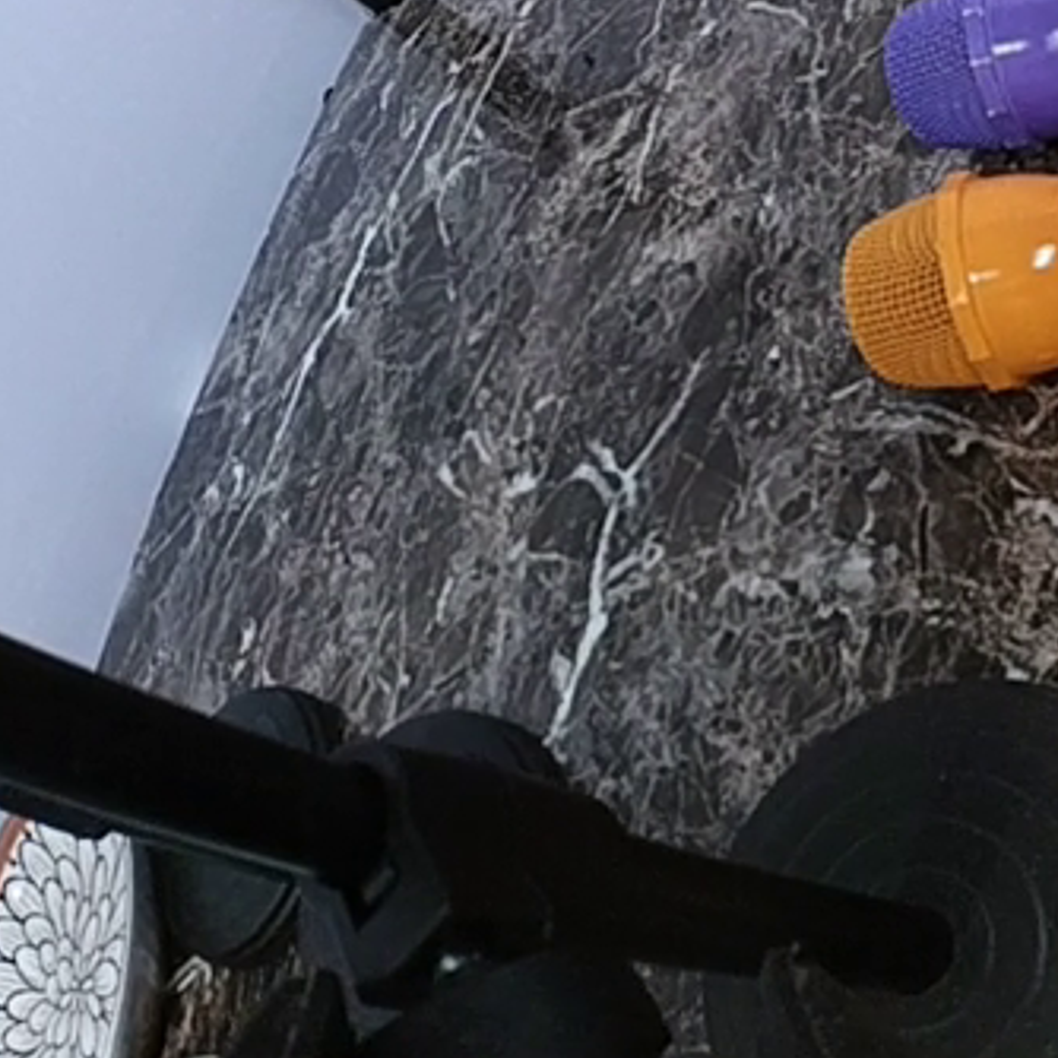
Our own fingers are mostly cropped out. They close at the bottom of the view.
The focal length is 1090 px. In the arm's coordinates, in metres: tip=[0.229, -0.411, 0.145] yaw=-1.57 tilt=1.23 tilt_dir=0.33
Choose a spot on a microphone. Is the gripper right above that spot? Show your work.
Microphone: at (1015, 58)
Where the gripper would land: (554, 1020)
Error right in the picture ≈ 0.073 m
Error up in the picture ≈ 0.199 m
Picture right, in the arm's axes = (cos(yaw), sin(yaw)) = (cos(-1.57), sin(-1.57)) = (0.001, -1.000)
Picture up, in the arm's axes = (-sin(yaw), cos(yaw)) = (1.000, 0.001)
Move = error right · picture right + error up · picture up = 0.073 · (0.001, -1.000) + 0.199 · (1.000, 0.001) = (0.199, -0.073) m
Goal = tip + move = (0.229, -0.411) + (0.199, -0.073) = (0.428, -0.484) m
Distance to move = √(0.199² + (-0.073)²) = 0.212 m
Lined up (within 0.02 m)? 0.212 ≥ 0.02, so no
